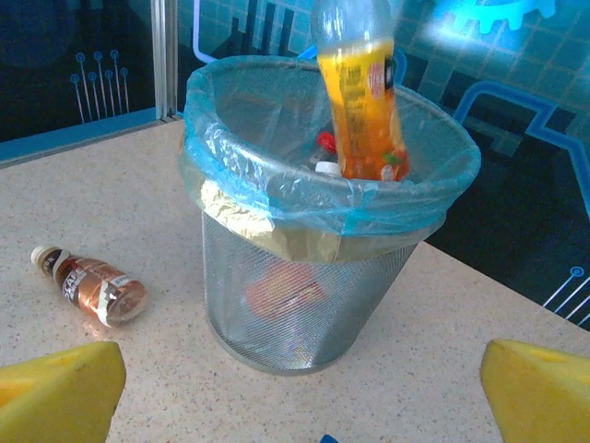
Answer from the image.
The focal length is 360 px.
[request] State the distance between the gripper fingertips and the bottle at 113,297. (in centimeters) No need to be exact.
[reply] about 36 cm
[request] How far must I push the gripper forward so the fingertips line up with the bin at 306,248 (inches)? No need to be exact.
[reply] about 6 in
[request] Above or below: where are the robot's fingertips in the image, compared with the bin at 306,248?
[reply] below
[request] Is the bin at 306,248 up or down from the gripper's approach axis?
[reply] down
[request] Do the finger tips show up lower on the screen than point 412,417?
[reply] nope
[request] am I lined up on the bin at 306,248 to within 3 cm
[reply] nope
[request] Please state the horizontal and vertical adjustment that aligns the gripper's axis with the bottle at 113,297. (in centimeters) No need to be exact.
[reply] 20 cm left, 17 cm down
